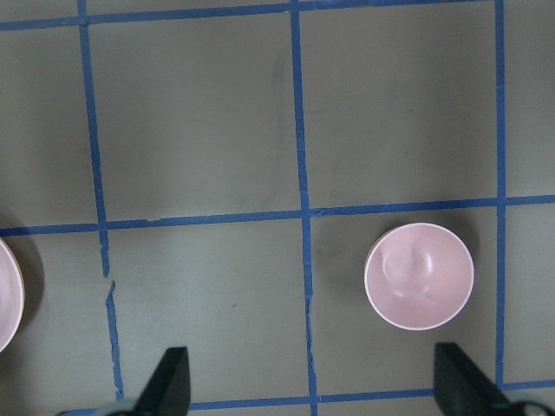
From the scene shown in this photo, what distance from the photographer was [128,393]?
1.645ft

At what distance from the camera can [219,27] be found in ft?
1.492

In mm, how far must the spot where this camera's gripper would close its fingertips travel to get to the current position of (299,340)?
351

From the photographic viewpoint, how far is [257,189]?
0.475 meters

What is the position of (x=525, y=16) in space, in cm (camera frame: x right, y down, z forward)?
(28.0, -21.9, 45.5)

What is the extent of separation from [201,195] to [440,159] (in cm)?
28.5

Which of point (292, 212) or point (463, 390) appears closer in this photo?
point (463, 390)

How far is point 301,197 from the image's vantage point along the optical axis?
0.477 metres

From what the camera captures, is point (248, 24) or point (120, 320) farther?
point (120, 320)

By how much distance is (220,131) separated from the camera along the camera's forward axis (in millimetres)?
468

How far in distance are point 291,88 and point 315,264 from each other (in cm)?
20.9

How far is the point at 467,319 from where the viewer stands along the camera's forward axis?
1.628ft

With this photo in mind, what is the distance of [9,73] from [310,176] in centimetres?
36.5

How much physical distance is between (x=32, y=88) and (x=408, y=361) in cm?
55.4

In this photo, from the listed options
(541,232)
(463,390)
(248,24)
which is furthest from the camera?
(541,232)

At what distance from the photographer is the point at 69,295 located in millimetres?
487

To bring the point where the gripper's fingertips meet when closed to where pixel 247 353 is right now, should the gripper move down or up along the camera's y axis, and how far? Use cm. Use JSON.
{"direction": "down", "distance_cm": 12.0}

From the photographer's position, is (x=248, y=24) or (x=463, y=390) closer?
(x=463, y=390)

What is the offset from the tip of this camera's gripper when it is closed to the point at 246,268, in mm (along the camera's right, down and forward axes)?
(-51, 13, 325)

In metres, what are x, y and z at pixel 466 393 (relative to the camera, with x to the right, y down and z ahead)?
(0.056, 0.055, 0.121)

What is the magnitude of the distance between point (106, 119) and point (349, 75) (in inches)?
11.24

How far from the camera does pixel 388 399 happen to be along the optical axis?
1.659 ft

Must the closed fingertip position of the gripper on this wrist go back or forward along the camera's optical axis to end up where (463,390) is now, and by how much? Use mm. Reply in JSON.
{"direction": "back", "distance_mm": 38}

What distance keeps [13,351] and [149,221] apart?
23.8 cm

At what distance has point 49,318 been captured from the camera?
1.606 feet

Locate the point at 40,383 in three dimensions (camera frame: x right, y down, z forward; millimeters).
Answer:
(-297, 217, 499)

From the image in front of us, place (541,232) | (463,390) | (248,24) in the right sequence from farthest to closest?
1. (541,232)
2. (248,24)
3. (463,390)
